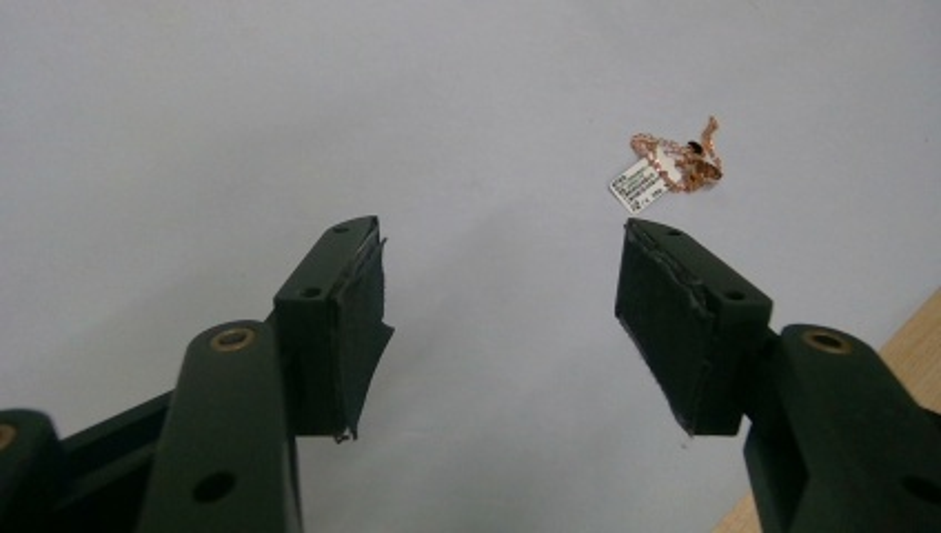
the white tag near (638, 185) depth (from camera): 0.184 meters.
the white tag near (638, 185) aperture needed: 0.014 meters.
